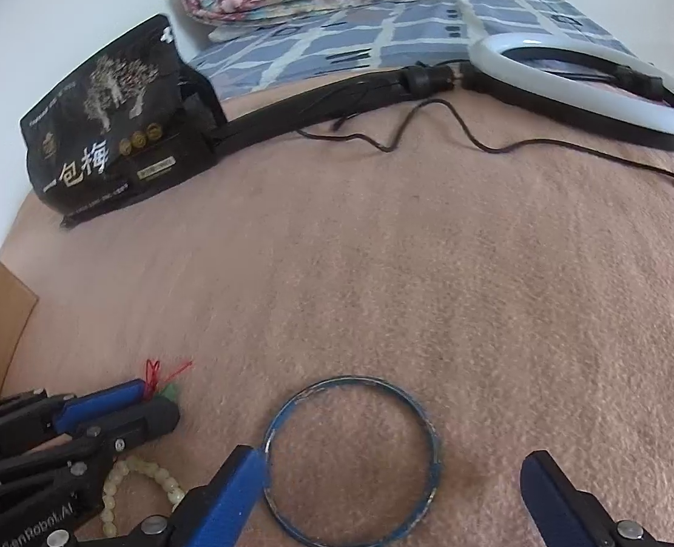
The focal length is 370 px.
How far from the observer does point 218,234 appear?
23.9cm

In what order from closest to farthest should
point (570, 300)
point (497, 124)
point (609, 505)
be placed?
point (609, 505) → point (570, 300) → point (497, 124)

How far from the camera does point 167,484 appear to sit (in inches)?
5.34

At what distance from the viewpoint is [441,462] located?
0.116m

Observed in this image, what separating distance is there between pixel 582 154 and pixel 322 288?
195 mm

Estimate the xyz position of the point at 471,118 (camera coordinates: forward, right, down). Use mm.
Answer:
(256, 96, -123)

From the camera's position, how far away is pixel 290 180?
25.4 centimetres

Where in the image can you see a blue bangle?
[352,464]

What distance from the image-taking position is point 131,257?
0.261 metres

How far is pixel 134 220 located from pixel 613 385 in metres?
0.356

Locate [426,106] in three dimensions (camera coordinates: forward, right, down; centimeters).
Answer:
(28.0, 6.8, -14.1)

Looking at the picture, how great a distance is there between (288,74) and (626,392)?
1.710ft

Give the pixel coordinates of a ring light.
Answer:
(597,88)

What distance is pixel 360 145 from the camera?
0.261m

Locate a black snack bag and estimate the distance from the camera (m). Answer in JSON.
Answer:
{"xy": [112, 127], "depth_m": 0.290}

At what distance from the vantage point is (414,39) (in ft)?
1.546

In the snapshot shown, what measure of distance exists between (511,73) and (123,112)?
0.330m

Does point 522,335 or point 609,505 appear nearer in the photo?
point 609,505

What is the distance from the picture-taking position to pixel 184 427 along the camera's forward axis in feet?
0.508

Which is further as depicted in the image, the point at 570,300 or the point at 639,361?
the point at 570,300
